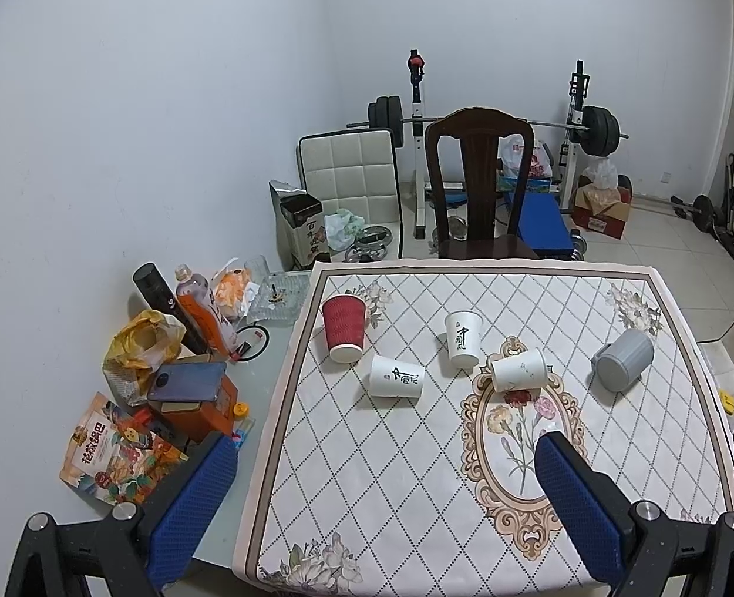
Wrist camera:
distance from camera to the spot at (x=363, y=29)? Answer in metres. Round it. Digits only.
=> 1.76
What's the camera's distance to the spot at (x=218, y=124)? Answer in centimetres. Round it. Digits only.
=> 86
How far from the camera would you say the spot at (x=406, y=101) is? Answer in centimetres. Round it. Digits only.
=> 208
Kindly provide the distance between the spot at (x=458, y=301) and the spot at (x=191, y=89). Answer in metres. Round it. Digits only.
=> 0.84
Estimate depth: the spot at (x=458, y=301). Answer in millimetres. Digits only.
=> 760
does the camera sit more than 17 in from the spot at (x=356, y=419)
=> yes
